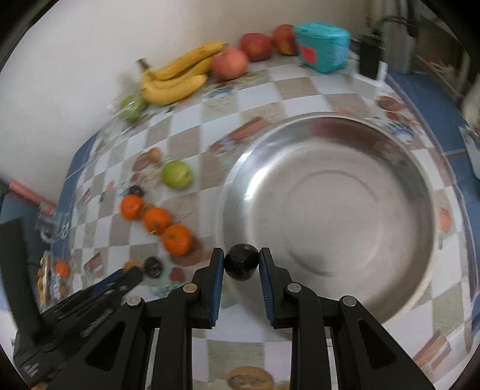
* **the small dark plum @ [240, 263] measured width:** 2 cm
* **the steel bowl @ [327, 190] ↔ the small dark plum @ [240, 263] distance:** 13 cm
